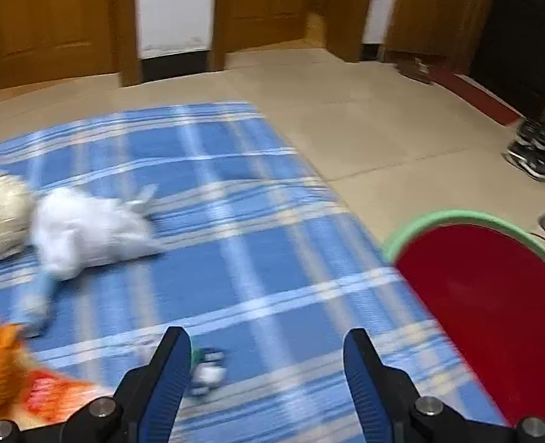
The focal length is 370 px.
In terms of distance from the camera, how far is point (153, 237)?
9.67 inches

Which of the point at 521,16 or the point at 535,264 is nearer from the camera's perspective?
the point at 535,264

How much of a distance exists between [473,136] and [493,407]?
5.962ft

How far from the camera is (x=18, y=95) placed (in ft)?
5.04

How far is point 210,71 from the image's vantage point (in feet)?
5.83

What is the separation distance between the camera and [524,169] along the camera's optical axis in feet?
4.95

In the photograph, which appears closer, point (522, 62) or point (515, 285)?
point (515, 285)

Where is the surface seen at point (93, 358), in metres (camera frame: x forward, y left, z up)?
(0.178, 0.100, -0.075)

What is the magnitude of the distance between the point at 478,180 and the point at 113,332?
5.032ft

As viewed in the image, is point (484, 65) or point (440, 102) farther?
point (484, 65)

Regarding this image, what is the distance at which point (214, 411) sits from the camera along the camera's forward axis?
6.61 inches

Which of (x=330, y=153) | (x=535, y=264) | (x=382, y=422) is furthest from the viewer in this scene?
(x=330, y=153)

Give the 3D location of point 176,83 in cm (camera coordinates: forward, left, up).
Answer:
(165.8, 46.1, 67.4)

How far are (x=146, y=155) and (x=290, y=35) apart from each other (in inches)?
90.22

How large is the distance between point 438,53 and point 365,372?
2.87m

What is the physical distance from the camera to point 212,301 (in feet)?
0.71

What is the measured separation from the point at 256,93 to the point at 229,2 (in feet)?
1.65

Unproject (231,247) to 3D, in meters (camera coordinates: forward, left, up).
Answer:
(0.247, 0.028, -0.018)

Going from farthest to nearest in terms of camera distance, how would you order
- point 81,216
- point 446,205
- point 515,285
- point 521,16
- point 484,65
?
1. point 484,65
2. point 521,16
3. point 446,205
4. point 515,285
5. point 81,216

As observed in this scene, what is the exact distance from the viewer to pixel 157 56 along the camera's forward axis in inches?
62.35

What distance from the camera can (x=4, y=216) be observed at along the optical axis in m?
0.19

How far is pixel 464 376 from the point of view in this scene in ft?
0.63

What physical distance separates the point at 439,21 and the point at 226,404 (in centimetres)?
273.6
